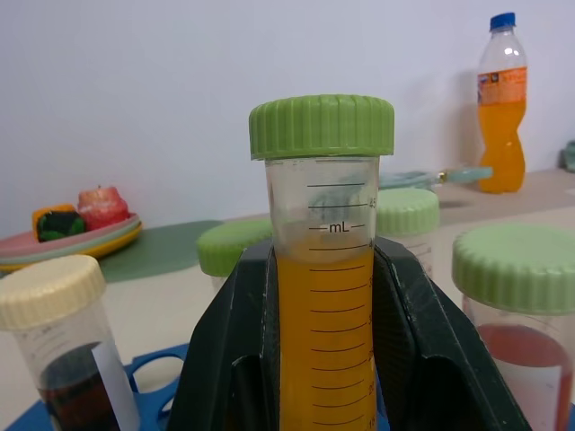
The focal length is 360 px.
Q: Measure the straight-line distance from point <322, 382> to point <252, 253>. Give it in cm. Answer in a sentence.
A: That's roughly 3.6 centimeters.
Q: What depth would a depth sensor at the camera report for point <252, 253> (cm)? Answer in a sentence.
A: I'd say 8.8 centimeters.
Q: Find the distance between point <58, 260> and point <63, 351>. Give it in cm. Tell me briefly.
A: Approximately 3.6 centimeters.
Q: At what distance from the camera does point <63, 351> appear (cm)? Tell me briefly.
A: Roughly 12.4 centimeters from the viewpoint.
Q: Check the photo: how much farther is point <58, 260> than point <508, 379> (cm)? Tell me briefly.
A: 4.0 centimeters farther.
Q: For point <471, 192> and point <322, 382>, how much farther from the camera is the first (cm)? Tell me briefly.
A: Roughly 46.3 centimeters.
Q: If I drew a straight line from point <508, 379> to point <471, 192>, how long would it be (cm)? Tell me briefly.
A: Best guess: 51.1 centimeters.
